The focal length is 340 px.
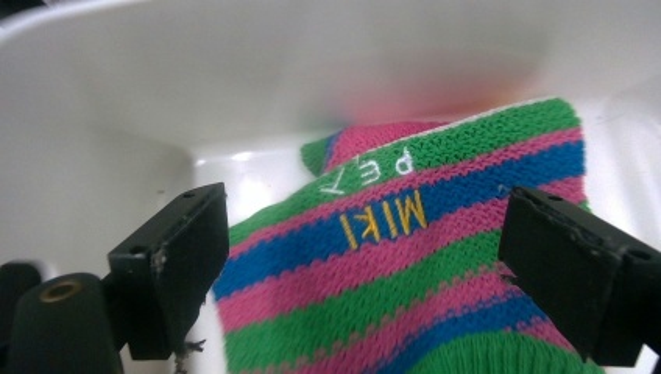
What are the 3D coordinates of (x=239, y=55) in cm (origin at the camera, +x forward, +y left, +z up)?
(11.4, 3.1, 4.4)

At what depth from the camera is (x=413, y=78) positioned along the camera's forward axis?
137 millimetres

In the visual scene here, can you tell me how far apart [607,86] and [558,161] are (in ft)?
0.19

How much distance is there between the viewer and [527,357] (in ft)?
0.43

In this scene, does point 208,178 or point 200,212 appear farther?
point 208,178

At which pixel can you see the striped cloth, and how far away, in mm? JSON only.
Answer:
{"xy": [406, 264], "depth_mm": 127}

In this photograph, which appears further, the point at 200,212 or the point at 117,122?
the point at 117,122

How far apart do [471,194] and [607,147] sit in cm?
9.2

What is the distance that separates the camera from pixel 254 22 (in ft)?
0.34

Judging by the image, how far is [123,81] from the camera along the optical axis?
0.383ft

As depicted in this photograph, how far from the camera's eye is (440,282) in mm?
134

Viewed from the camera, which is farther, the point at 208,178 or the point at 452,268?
the point at 208,178

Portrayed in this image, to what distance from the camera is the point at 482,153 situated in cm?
12.8

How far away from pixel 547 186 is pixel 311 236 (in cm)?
9.5

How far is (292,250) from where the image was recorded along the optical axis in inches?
5.12

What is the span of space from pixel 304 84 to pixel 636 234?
0.17 meters

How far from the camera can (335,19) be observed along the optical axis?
10.4cm

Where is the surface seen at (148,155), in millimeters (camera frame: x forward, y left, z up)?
(157, 84, 15)
